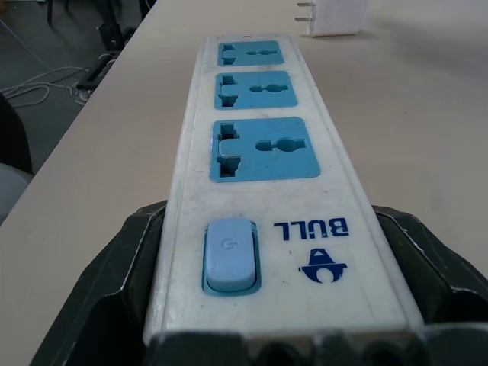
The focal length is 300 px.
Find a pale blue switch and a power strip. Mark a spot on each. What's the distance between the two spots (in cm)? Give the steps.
Pale blue switch: pixel (229, 245), depth ≈ 6.4 cm
Power strip: pixel (270, 209), depth ≈ 7.4 cm
Gap in the image plane ≈ 1.2 cm
Depth gap = 7.4 − 6.4 = 1.0 cm
Distance = √(gap in the image plane² + depth gap²) = √(1.2² + 1.0²) = 1.6 cm
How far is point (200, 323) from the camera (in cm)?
5.8
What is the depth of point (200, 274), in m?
0.06
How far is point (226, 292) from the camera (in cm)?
6.1
